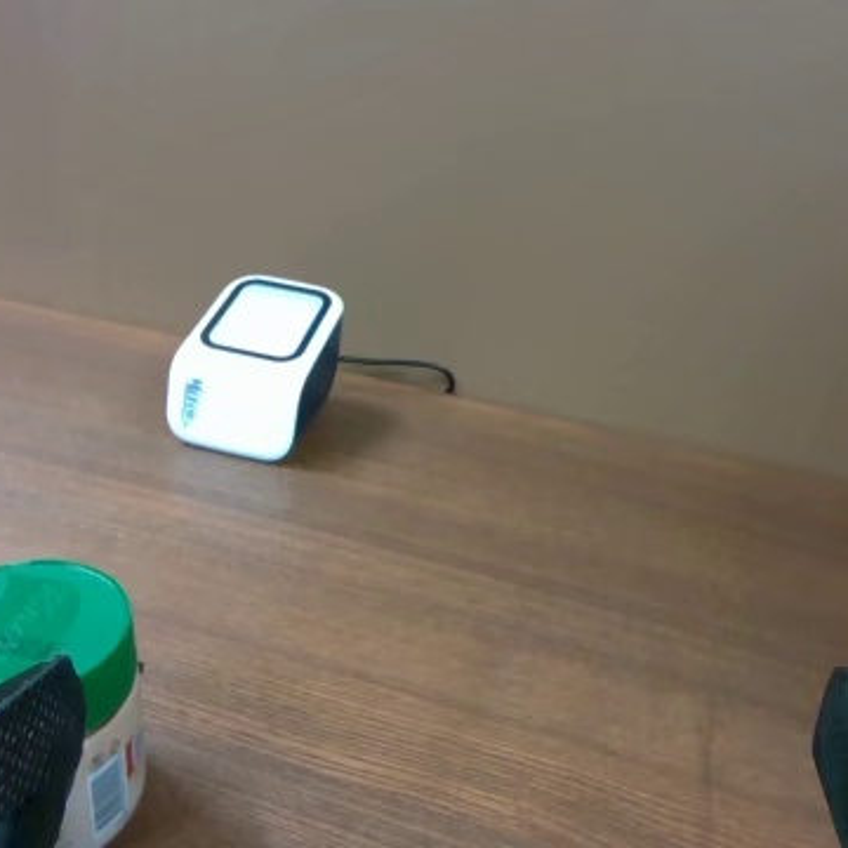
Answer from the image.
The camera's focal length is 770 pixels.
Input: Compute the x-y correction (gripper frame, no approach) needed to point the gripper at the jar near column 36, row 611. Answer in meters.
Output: 0.130 m left, 0.081 m down
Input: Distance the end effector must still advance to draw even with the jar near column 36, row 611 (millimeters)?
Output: 119 mm
